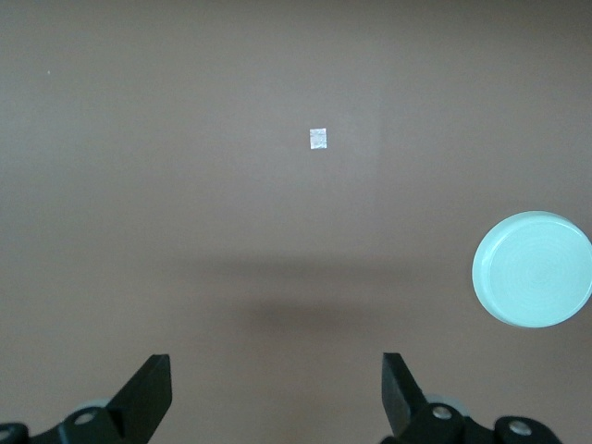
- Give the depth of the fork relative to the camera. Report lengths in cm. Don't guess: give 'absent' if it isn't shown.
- absent
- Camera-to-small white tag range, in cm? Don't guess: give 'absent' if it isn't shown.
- approx. 53.1 centimeters
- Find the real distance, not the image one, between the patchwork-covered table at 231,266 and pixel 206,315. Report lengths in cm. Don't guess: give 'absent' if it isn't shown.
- absent
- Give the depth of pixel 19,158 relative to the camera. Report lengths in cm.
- approx. 55.5 centimeters
